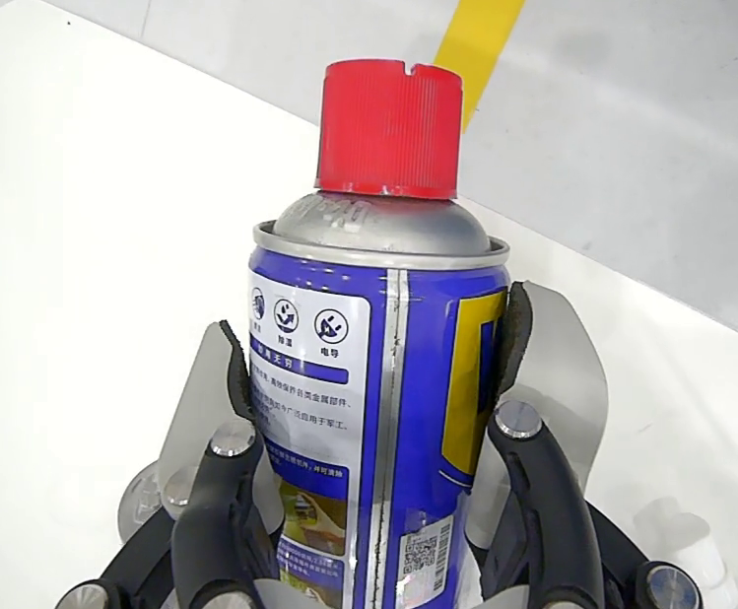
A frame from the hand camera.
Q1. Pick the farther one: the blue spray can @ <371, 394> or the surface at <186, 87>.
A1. surface at <186, 87>

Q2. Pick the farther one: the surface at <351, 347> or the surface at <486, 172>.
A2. surface at <486, 172>

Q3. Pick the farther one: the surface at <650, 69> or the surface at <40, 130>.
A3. surface at <650, 69>

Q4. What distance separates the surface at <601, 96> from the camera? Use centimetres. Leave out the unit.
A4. 74.8

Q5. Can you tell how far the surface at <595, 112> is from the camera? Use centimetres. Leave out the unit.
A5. 75.7

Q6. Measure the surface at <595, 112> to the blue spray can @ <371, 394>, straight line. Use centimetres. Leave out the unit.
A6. 82.9

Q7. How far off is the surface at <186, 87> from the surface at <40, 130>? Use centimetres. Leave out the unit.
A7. 7.7

